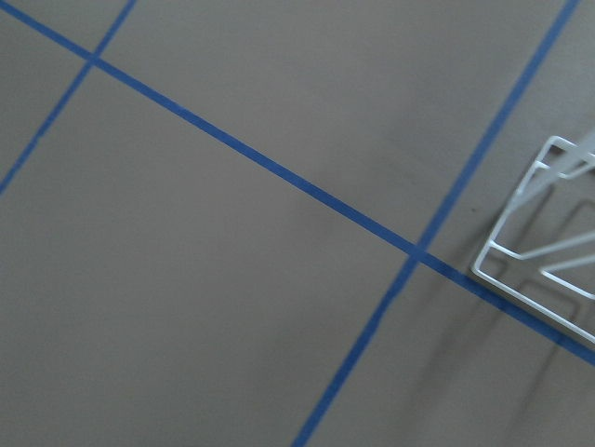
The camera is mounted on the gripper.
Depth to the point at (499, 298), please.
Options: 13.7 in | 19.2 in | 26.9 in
13.7 in
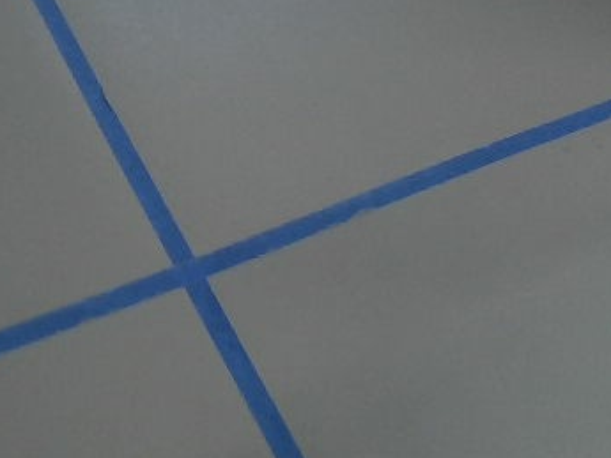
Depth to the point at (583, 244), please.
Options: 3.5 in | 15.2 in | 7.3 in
15.2 in
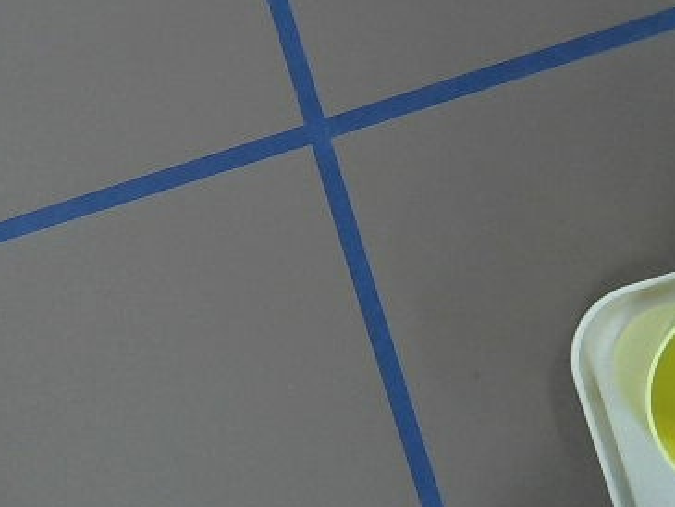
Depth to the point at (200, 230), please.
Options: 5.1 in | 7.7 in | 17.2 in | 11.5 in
17.2 in
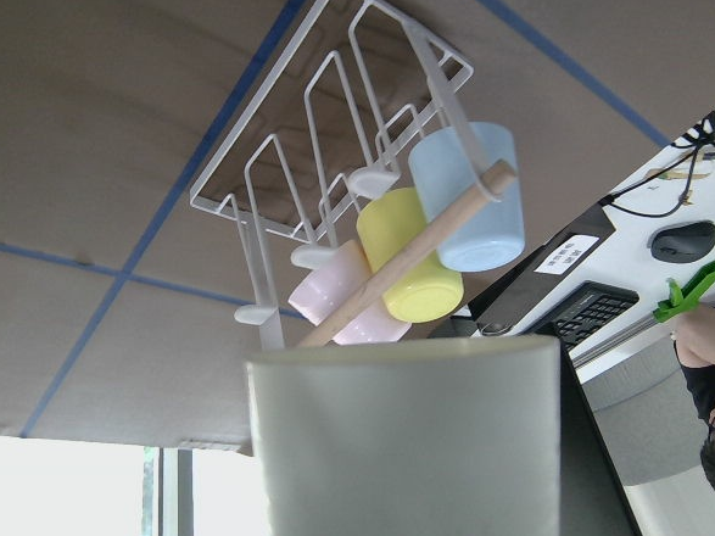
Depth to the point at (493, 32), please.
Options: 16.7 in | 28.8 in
16.7 in
